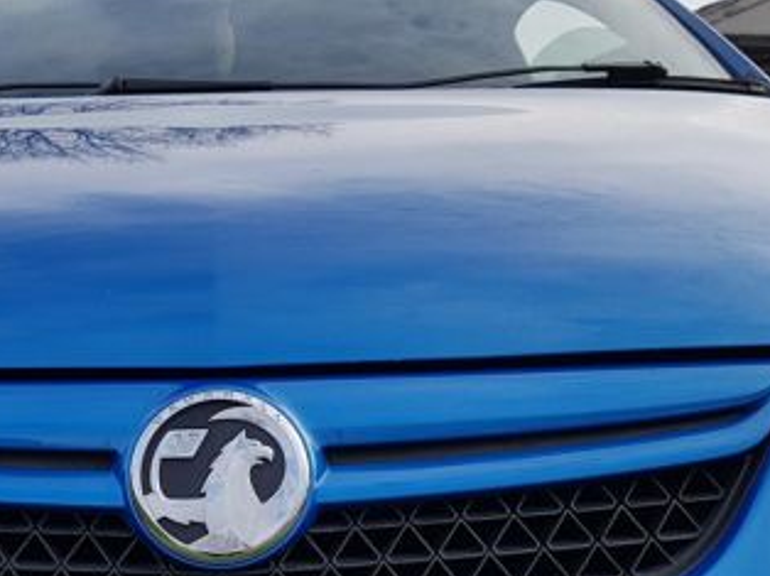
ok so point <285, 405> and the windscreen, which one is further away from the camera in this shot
The windscreen.
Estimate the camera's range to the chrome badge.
Around 1.83 m.
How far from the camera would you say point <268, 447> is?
Around 1.83 m.
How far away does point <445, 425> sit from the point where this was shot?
Around 1.84 m.
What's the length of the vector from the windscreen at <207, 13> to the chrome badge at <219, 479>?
Around 1.13 m.
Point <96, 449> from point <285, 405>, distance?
Around 0.14 m.
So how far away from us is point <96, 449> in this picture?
Around 1.85 m.
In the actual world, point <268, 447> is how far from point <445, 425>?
Around 0.12 m.
